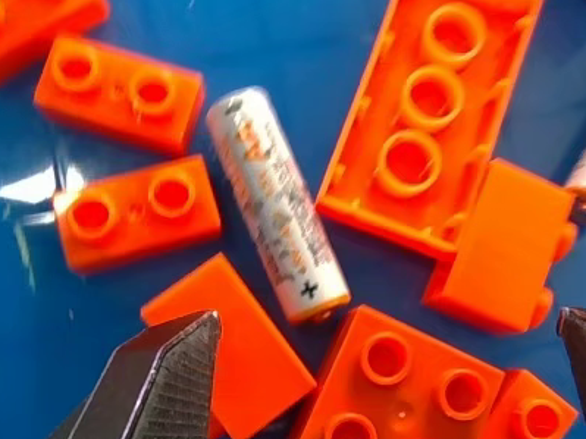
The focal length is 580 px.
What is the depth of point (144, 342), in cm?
8.2
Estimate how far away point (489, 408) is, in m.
0.119
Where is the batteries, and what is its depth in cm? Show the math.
Position in the image: (278, 201)
Edges: (230, 95), (322, 315)
Span in pixels = √((322 - 230)² + (315 - 95)²) = 238 px
Physical span ≈ 5.1 cm
Distance from the camera = focal length · physical span / span in pixels = 580 · 5.1 / 238 = 12.4 cm
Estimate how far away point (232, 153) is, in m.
0.124
